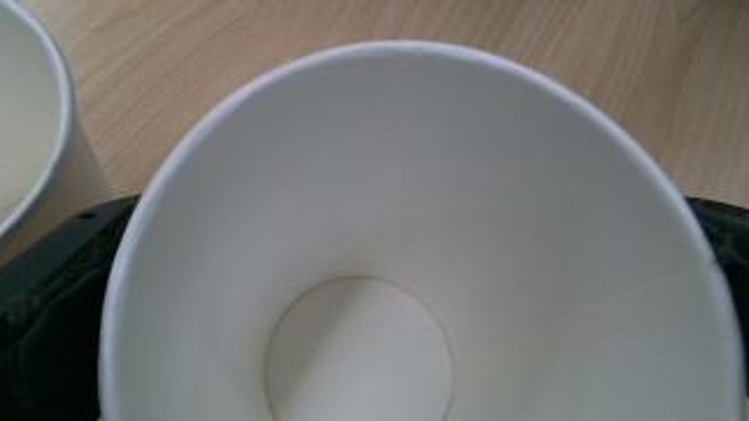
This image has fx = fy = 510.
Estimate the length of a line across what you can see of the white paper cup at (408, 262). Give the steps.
True span ≈ 8.0 cm
Edges: (117, 262), (712, 262)
Span in pixels = 712 − 117 = 595 px
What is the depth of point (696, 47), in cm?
25.0
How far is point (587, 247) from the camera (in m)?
0.08
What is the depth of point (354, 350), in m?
0.13
